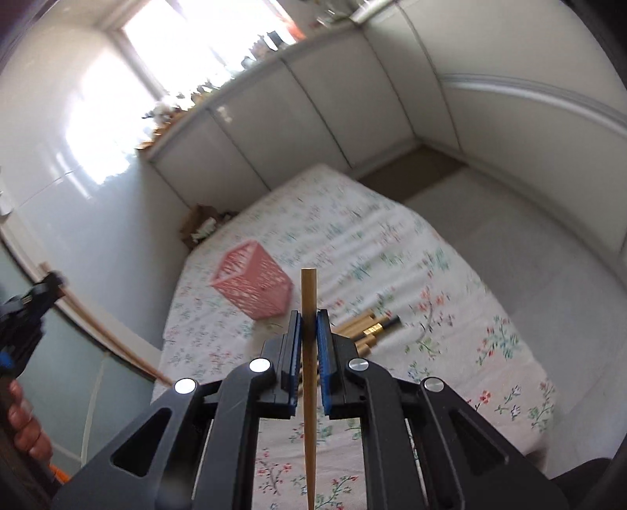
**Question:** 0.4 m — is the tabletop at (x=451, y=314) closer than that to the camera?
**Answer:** yes

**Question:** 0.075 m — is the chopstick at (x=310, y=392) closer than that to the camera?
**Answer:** no

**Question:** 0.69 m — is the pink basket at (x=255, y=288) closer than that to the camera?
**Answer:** yes

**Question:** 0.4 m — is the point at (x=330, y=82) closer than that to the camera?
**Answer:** no

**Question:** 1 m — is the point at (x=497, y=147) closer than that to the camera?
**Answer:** yes

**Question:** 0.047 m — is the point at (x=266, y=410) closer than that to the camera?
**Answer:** no

